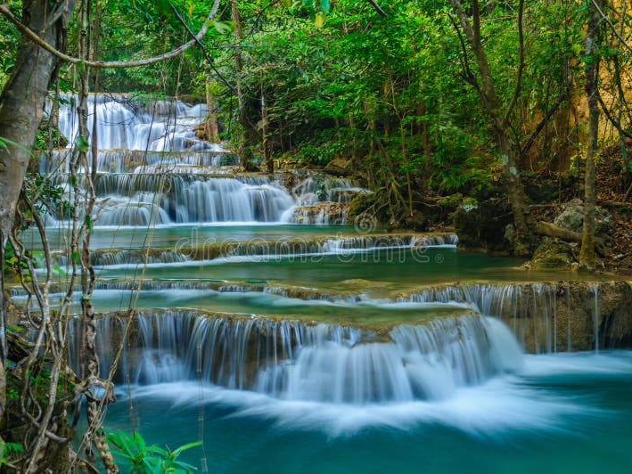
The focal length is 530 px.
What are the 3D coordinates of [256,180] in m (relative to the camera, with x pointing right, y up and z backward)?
(-1.75, 1.66, -15.49)

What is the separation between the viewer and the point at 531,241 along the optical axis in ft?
31.3

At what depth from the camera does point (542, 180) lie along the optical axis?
39.5ft

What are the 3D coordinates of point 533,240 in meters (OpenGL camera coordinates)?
(3.89, -0.06, -9.52)

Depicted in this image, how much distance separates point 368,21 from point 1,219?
10595 mm

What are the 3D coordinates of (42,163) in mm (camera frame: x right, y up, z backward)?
(-8235, 2212, -15818)

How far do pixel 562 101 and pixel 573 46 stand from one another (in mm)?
2008

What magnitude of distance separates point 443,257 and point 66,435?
28.3 feet

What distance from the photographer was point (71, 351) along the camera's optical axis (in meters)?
5.13

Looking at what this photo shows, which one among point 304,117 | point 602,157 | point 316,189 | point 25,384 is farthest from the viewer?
point 304,117

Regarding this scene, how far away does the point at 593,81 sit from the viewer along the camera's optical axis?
749cm

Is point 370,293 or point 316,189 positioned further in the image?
point 316,189

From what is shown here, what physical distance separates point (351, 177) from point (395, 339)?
12252 millimetres

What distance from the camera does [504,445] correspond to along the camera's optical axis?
4.44m

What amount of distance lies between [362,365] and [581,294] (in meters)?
3.31

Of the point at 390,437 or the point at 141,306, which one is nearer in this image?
the point at 390,437

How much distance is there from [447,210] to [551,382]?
7798mm

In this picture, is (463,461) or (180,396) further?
(180,396)

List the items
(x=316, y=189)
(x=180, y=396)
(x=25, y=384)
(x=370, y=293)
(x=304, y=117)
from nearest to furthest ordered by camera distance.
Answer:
(x=25, y=384) < (x=180, y=396) < (x=370, y=293) < (x=316, y=189) < (x=304, y=117)

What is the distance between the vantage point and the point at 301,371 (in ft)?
16.9

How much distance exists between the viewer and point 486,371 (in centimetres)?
581

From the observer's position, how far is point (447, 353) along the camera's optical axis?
5389 millimetres

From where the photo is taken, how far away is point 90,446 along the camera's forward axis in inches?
82.4
